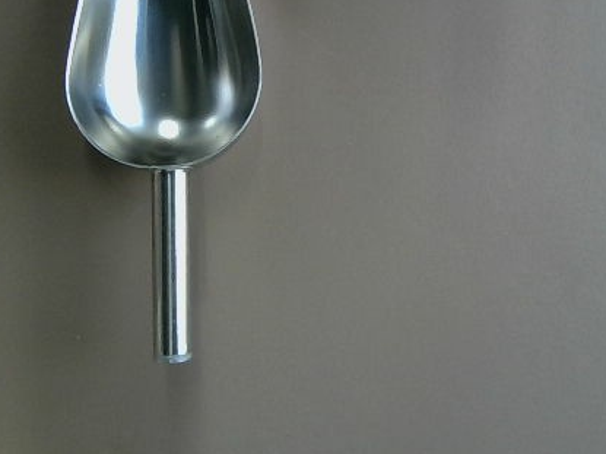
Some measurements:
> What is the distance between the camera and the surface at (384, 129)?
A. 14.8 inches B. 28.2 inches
A
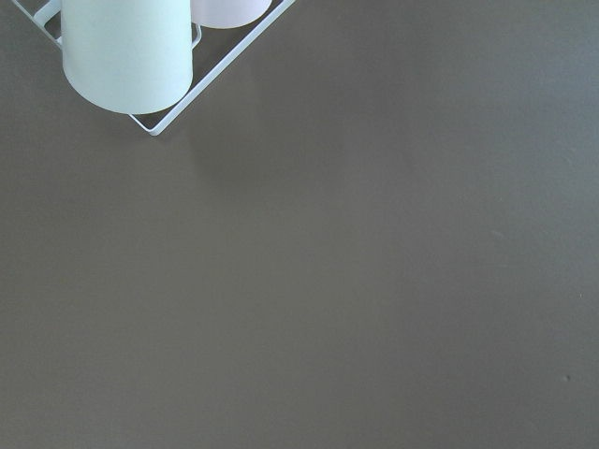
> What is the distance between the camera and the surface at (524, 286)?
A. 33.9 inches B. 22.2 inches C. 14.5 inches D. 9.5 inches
C
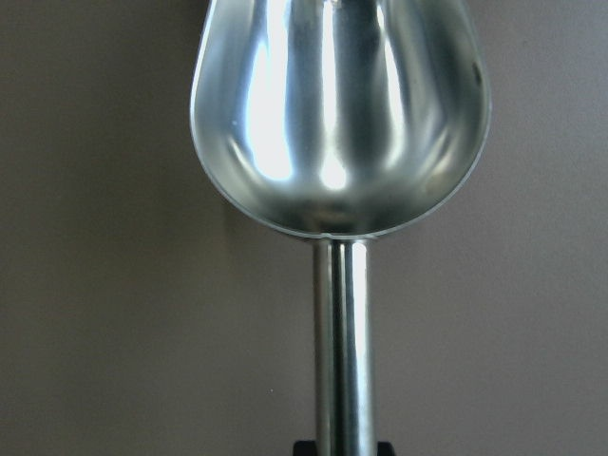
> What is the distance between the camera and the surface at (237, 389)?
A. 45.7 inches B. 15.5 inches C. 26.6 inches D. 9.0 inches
D
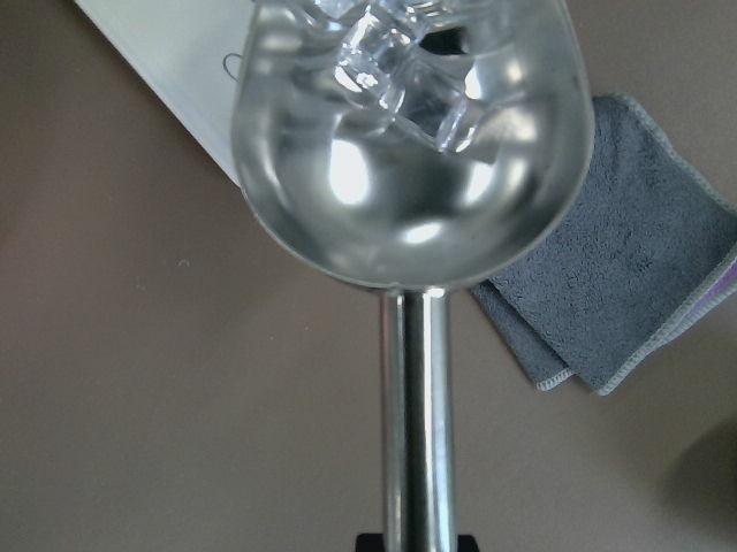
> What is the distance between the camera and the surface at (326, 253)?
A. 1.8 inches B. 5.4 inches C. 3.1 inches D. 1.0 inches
B
